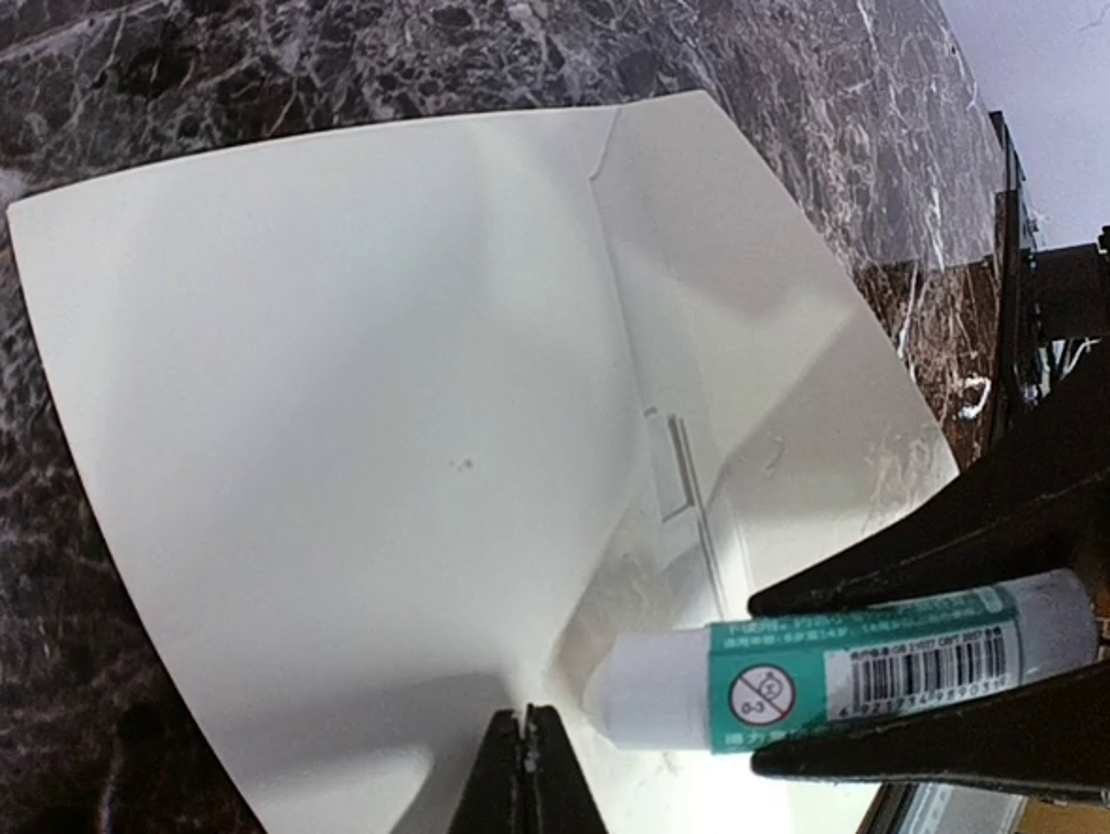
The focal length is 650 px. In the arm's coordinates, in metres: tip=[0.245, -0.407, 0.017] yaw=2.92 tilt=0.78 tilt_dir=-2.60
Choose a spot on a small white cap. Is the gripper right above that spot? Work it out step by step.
Small white cap: pixel (646, 693)
Where the gripper would land: (508, 723)
Offset right in the picture ≈ 0.015 m
Offset up in the picture ≈ 0.006 m
Picture right, in the arm's axes = (cos(yaw), sin(yaw)) = (cos(2.92), sin(2.92)) = (-0.976, 0.220)
Picture up, in the arm's axes = (-sin(yaw), cos(yaw)) = (-0.220, -0.976)
Move = offset right × picture right + offset up × picture up = 0.015 × (-0.976, 0.220) + 0.006 × (-0.220, -0.976) = (-0.016, -0.003) m
New position = tip + move = (0.245, -0.407) + (-0.016, -0.003) = (0.229, -0.410) m
Distance to move = √((-0.016)² + (-0.003)²) = 0.016 m
Lined up (within 0.02 m)? 0.016 < 0.02, so yes
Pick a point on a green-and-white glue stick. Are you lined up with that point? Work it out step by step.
Green-and-white glue stick: pixel (721, 688)
Where the gripper would land: (508, 723)
Offset right in the picture ≈ 0.021 m
Offset up in the picture ≈ 0.009 m
Picture right, in the arm's axes = (cos(yaw), sin(yaw)) = (cos(2.92), sin(2.92)) = (-0.976, 0.220)
Picture up, in the arm's axes = (-sin(yaw), cos(yaw)) = (-0.220, -0.976)
Move = offset right × picture right + offset up × picture up = 0.021 × (-0.976, 0.220) + 0.009 × (-0.220, -0.976) = (-0.022, -0.004) m
New position = tip + move = (0.245, -0.407) + (-0.022, -0.004) = (0.223, -0.411) m
Distance to move = √((-0.022)² + (-0.004)²) = 0.022 m
Lined up (within 0.02 m)? 0.022 ≥ 0.02, so no
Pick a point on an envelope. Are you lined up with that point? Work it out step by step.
Envelope: pixel (441, 405)
Where the gripper would land: (508, 723)
Offset right in the picture ≈ -0.012 m
Offset up in the picture ≈ 0.052 m
Picture right, in the arm's axes = (cos(yaw), sin(yaw)) = (cos(2.92), sin(2.92)) = (-0.976, 0.220)
Picture up, in the arm's axes = (-sin(yaw), cos(yaw)) = (-0.220, -0.976)
Move = offset right × picture right + offset up × picture up = -0.012 × (-0.976, 0.220) + 0.052 × (-0.220, -0.976) = (0.000, -0.053) m
New position = tip + move = (0.245, -0.407) + (0.000, -0.053) = (0.245, -0.460) m
Distance to move = √(0.000² + (-0.053)²) = 0.053 m
Lined up (within 0.02 m)? 0.053 ≥ 0.02, so no
